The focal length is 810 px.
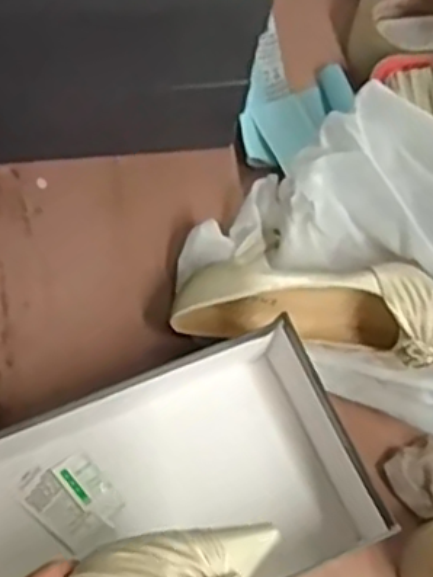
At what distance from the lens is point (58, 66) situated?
62.1 cm

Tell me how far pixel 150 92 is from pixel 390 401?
0.31 m

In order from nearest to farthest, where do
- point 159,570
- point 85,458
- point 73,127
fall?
point 159,570
point 85,458
point 73,127

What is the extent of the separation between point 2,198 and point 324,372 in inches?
12.46

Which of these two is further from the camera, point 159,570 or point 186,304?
point 186,304

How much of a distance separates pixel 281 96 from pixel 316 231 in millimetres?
170

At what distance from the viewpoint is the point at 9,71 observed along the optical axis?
0.62m

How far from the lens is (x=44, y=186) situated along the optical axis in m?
0.73

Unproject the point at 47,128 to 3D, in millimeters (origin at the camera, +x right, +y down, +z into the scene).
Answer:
(-141, -129, 689)

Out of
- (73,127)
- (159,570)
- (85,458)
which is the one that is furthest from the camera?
(73,127)

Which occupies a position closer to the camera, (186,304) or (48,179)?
(186,304)

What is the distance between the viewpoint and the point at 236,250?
0.69 meters

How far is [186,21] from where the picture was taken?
1.947 ft

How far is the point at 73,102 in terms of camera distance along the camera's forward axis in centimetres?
66.4

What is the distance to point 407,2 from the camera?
0.81 meters

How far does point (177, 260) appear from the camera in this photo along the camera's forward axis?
69.0 centimetres

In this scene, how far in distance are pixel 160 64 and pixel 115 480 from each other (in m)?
0.31

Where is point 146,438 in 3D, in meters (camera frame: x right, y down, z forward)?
(-0.056, 0.119, 0.638)

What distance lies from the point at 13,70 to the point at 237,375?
287 millimetres

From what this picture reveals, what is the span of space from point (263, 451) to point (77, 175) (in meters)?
0.29

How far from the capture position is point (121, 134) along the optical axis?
71.0cm

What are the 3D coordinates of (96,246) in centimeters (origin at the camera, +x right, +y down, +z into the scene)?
(-10.3, -3.5, 70.0)
